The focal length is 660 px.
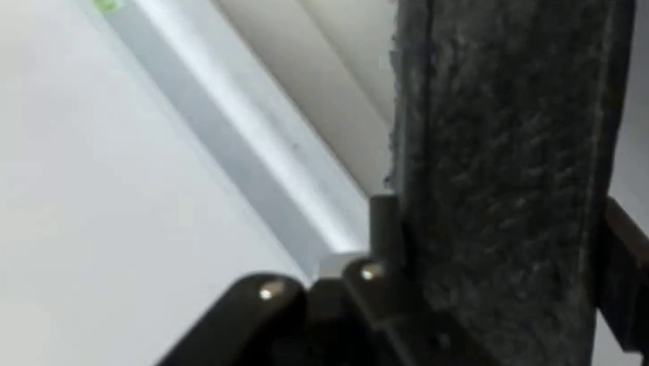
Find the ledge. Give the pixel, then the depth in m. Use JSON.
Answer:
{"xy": [218, 89], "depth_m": 0.372}

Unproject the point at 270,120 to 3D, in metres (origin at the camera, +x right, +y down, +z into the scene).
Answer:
(-0.030, -0.035, 0.368)

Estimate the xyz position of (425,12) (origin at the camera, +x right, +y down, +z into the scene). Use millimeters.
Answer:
(22, -37, 141)

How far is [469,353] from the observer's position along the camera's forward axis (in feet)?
0.30

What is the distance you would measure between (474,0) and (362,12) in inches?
13.05

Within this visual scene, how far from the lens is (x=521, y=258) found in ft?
0.50

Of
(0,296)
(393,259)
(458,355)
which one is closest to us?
(458,355)

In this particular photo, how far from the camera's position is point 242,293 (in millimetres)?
116

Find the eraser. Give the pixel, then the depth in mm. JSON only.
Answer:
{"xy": [518, 98], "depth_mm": 143}

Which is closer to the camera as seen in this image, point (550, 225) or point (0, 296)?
point (550, 225)

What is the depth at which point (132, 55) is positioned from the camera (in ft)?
1.27

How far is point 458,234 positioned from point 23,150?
0.28 meters

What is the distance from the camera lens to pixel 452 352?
0.09m

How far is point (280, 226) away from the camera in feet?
1.23

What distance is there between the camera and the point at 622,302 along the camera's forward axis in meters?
0.14

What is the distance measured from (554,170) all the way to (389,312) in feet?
0.20

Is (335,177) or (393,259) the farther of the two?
(335,177)

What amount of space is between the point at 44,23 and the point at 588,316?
0.34 m

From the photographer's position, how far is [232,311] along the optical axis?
4.41 inches
